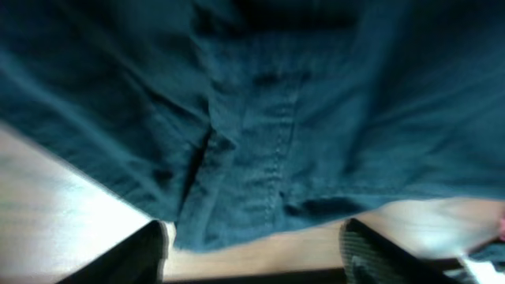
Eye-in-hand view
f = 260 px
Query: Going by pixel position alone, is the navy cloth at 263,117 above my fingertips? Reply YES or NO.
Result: YES
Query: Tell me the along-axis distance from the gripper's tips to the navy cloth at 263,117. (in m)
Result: about 0.025 m
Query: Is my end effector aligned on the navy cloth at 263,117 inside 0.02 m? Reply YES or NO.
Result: NO
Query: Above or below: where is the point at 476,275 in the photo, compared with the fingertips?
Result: below
